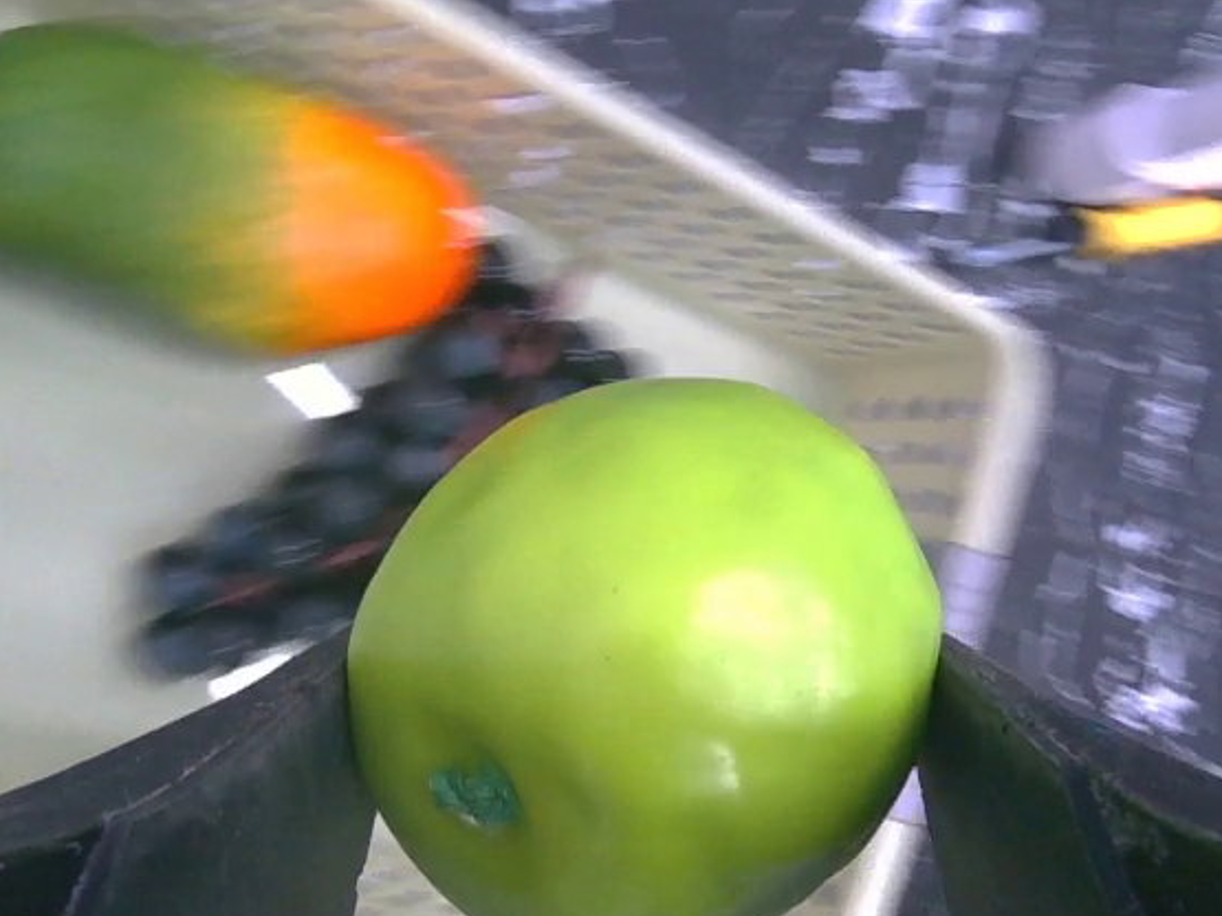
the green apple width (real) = 78 mm
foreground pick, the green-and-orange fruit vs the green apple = The green apple
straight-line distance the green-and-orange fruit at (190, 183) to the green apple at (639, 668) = 174 mm
